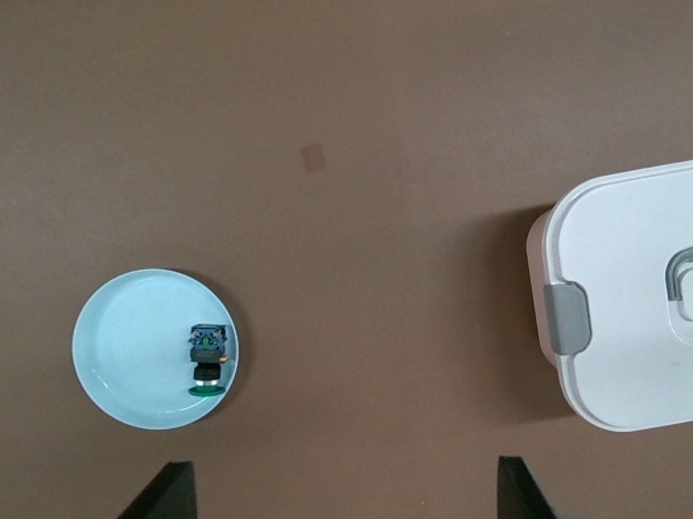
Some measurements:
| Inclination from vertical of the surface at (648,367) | 88° |
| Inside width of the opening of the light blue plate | 16.6 centimetres |
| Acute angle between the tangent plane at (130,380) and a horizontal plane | 3° |
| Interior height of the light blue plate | 1.6 centimetres |
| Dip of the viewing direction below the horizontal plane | 87° |
